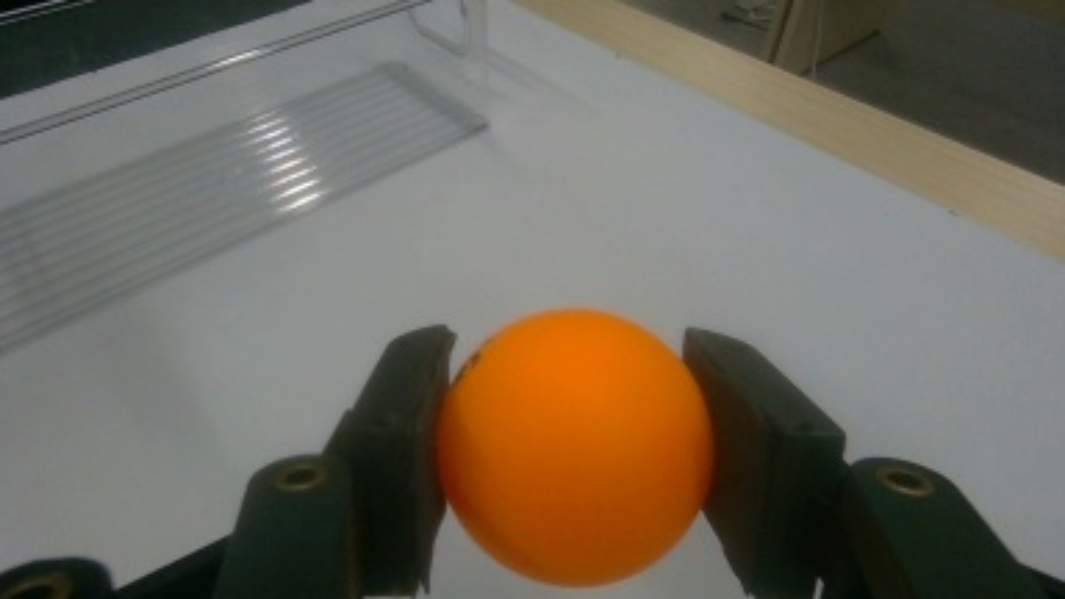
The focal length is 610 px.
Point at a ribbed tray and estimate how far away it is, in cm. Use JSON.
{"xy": [26, 267], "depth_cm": 24.9}
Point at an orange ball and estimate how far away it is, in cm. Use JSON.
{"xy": [572, 425], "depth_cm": 7.3}
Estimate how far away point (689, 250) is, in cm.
25.2
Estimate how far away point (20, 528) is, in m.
0.18
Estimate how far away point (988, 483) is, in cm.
18.4
